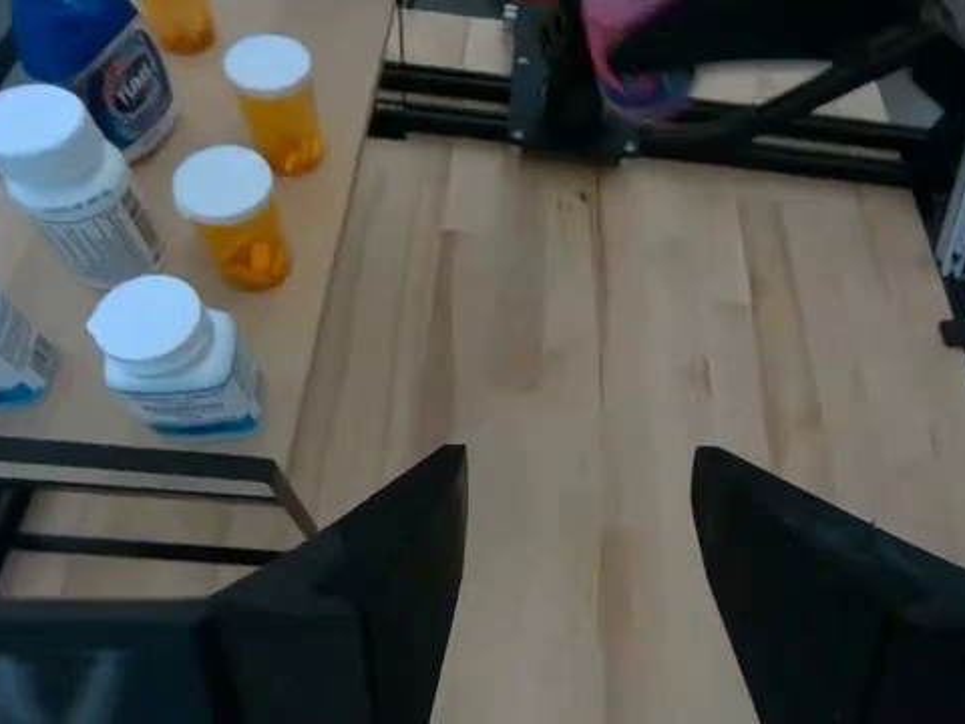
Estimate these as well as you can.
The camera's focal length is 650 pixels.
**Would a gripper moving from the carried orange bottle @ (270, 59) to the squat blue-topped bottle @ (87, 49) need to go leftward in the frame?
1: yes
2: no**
1

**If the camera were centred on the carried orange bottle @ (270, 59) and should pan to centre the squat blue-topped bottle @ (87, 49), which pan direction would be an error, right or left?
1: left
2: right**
2

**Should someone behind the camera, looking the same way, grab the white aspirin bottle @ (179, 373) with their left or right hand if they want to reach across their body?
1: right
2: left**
1

